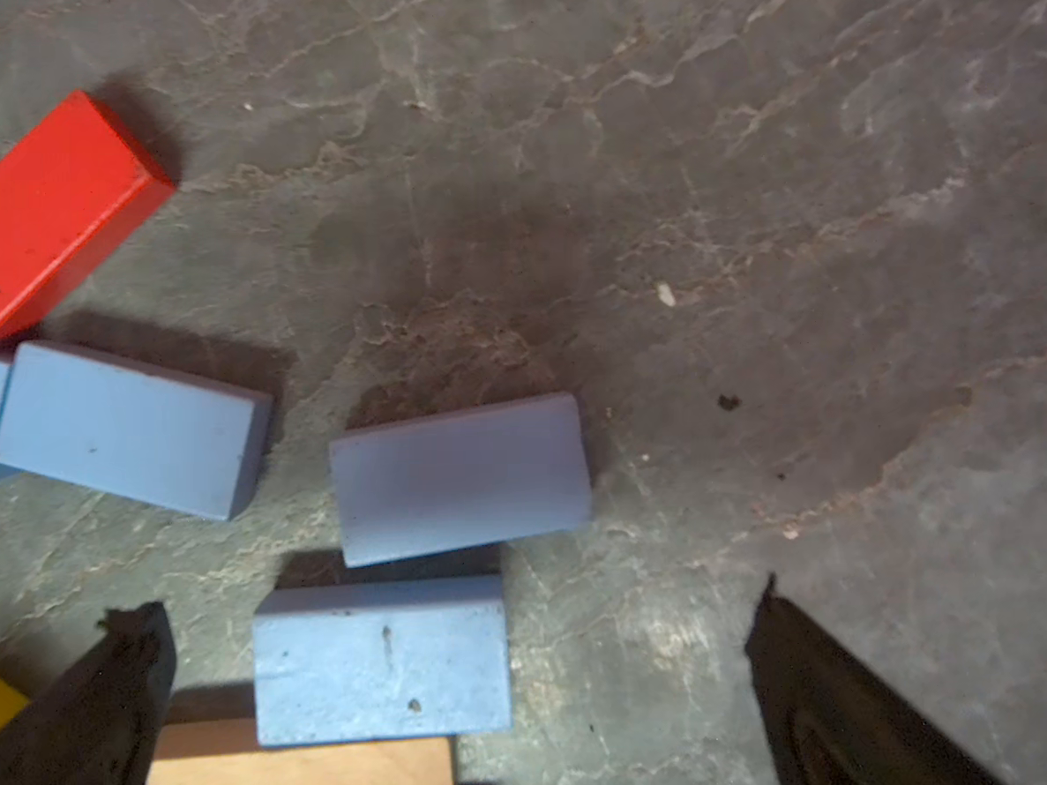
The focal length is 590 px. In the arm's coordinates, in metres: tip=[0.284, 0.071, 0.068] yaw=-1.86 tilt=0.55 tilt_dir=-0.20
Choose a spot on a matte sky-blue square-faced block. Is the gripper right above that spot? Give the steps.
Matte sky-blue square-faced block: pixel (444, 482)
Spot straight below the gripper: (468, 552)
Offset right in the image ≈ -0.006 m
Offset up in the image ≈ 0.015 m
Image right, in the arm's axes = (cos(yaw), sin(yaw)) = (cos(-1.86), sin(-1.86)) = (-0.285, -0.958)
Image up, in the arm's axes = (-sin(yaw), cos(yaw)) = (0.958, -0.285)
Move = offset right × image right + offset up × image up = -0.006 × (-0.285, -0.958) + 0.015 × (0.958, -0.285) = (0.016, 0.001) m
Goal = tip + move = (0.284, 0.071) + (0.016, 0.001) = (0.300, 0.072) m
Length of the move = √(0.016² + 0.001²) = 0.016 m
Lined up (within 0.02 m)? 0.016 < 0.02, so yes
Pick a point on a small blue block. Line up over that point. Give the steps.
Small blue block: pixel (373, 659)
Spot straight below the gripper: (468, 552)
Offset right in the image ≈ -0.023 m
Offset up in the image ≈ -0.022 m
Image right, in the arm's axes = (cos(yaw), sin(yaw)) = (cos(-1.86), sin(-1.86)) = (-0.285, -0.958)
Image up, in the arm's axes = (-sin(yaw), cos(yaw)) = (0.958, -0.285)
Move = offset right × image right + offset up × image up = -0.023 × (-0.285, -0.958) + (-0.022) × (0.958, -0.285) = (-0.015, 0.028) m
Goal = tip + move = (0.284, 0.071) + (-0.015, 0.028) = (0.269, 0.099) m
Length of the move = √((-0.015)² + 0.028²) = 0.032 m
Lined up before the move (within 0.02 m)? 0.032 ≥ 0.02, so no
